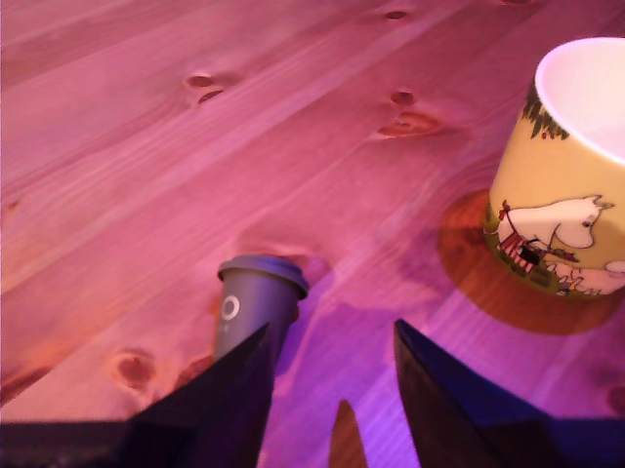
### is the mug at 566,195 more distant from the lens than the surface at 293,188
no

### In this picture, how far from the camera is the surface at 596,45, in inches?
7 inches

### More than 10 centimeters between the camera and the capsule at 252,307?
yes

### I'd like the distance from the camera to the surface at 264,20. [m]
0.34 meters

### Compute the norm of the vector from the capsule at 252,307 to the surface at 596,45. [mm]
169 millimeters

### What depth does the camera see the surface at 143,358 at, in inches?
7 inches

